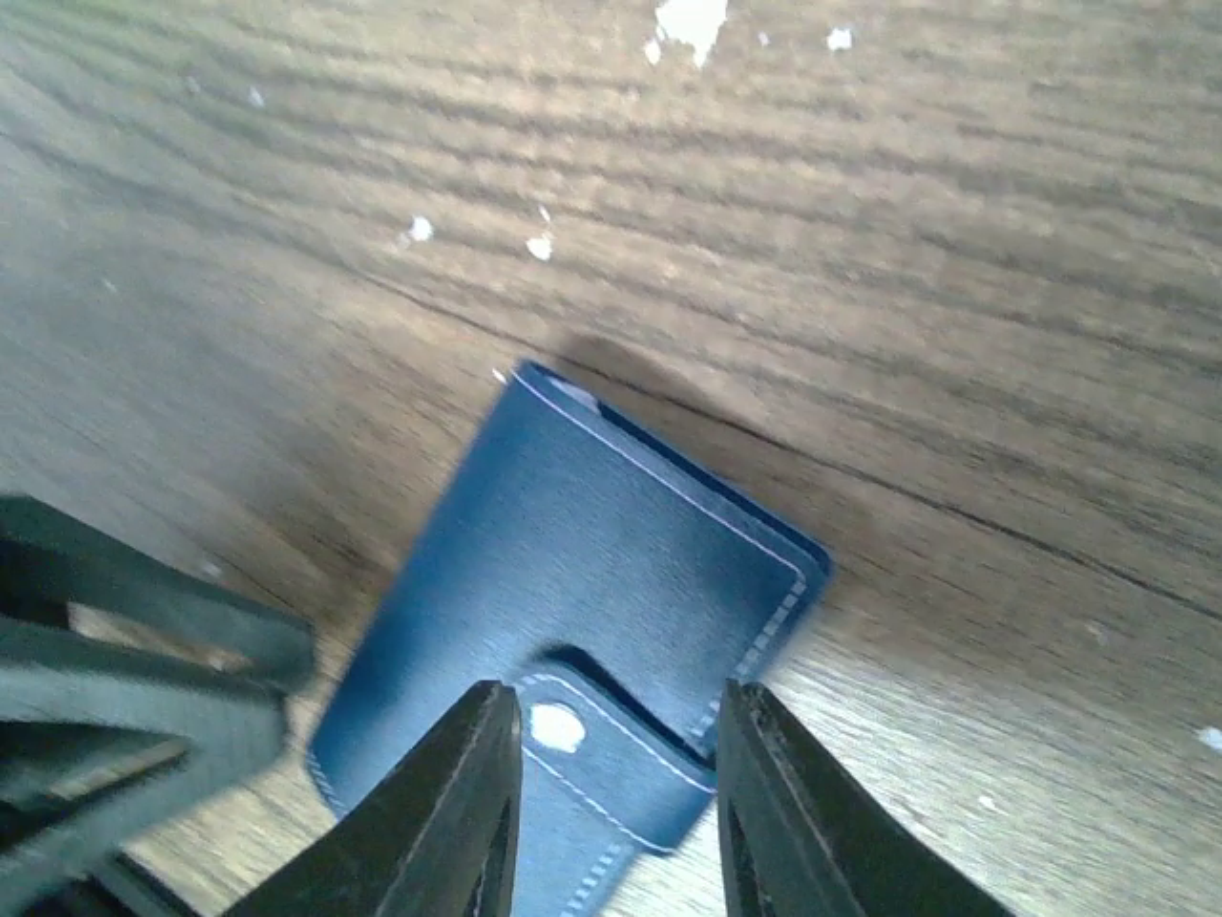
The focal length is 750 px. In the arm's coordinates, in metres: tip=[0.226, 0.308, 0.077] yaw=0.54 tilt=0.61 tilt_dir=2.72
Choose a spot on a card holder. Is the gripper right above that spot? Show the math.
Card holder: pixel (587, 572)
Spot straight below the gripper: (703, 663)
Error right in the picture ≈ -0.021 m
Error up in the picture ≈ 0.015 m
Picture right, in the arm's axes = (cos(yaw), sin(yaw)) = (cos(0.54), sin(0.54)) = (0.858, 0.514)
Picture up, in the arm's axes = (-sin(yaw), cos(yaw)) = (-0.514, 0.858)
Move = error right × picture right + error up × picture up = -0.021 × (0.858, 0.514) + 0.015 × (-0.514, 0.858) = (-0.026, 0.002) m
New position = tip + move = (0.226, 0.308) + (-0.026, 0.002) = (0.200, 0.310) m
Length of the move = √((-0.026)² + 0.002²) = 0.026 m
Lined up (within 0.02 m)? 0.026 ≥ 0.02, so no
